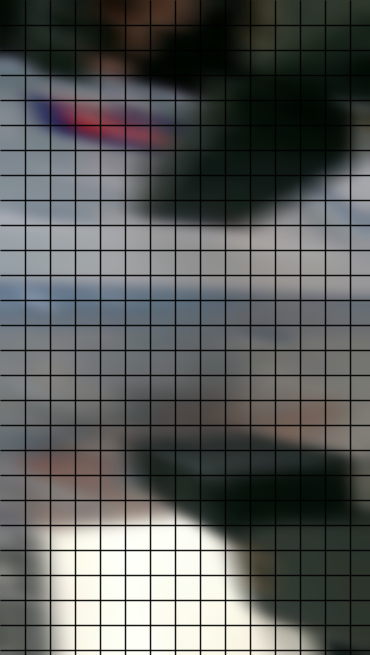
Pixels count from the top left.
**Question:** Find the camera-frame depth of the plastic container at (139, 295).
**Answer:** Roughly 10.3 centimetres.

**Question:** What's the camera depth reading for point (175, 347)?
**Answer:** Roughly 10.8 centimetres.

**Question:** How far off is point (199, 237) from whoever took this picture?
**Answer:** Roughly 15.0 centimetres.

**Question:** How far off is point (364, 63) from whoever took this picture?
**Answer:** Roughly 7.3 centimetres.

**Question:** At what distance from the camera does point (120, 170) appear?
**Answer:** Roughly 18.6 centimetres.

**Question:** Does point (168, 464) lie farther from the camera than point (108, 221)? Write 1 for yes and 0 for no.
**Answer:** 0

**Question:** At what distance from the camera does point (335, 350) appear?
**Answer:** Roughly 13.1 centimetres.

